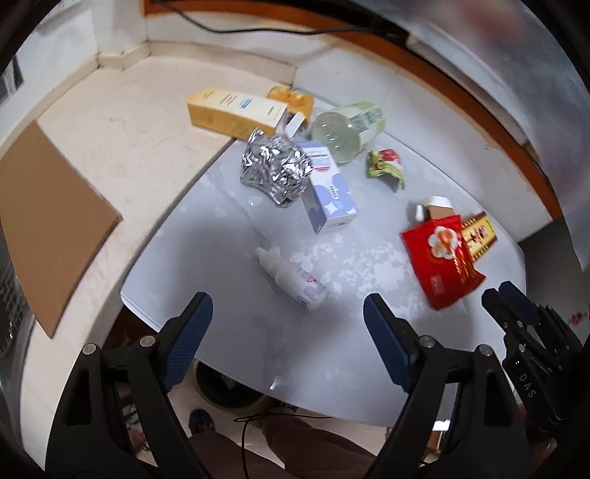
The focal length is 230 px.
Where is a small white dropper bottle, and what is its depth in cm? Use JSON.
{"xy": [295, 280], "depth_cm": 18.1}
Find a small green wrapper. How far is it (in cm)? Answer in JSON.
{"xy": [385, 164], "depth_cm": 25.6}
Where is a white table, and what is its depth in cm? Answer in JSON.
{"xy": [240, 328], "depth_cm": 18.1}
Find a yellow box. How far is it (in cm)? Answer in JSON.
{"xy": [236, 112], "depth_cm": 22.4}
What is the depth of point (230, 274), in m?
0.198
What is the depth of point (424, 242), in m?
0.225
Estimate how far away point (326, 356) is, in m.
0.184
